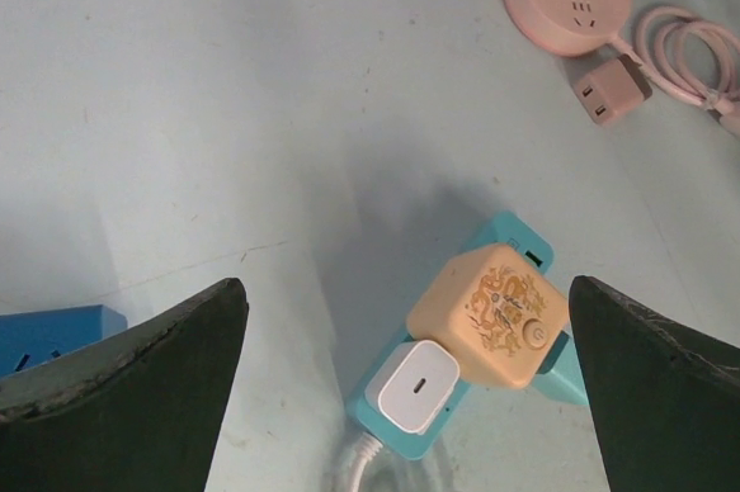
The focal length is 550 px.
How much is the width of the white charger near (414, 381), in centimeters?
The white charger near (414, 381): about 3.4 cm.
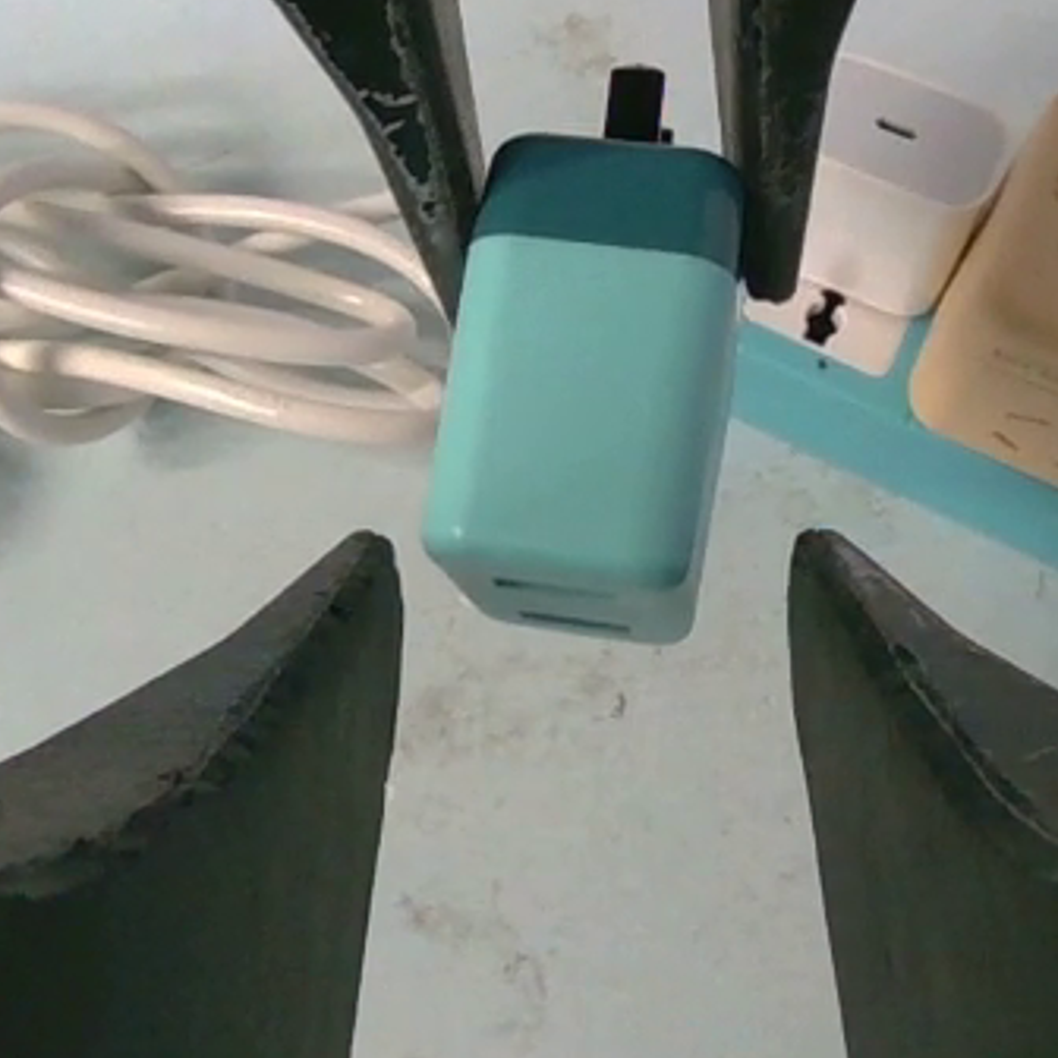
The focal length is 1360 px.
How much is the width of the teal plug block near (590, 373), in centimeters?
The teal plug block near (590, 373): about 2.7 cm.
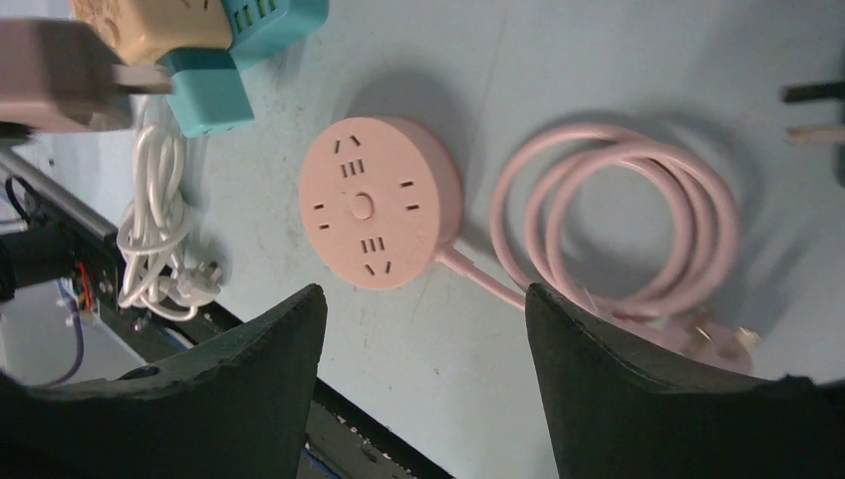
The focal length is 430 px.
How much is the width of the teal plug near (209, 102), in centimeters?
The teal plug near (209, 102): about 4.3 cm.
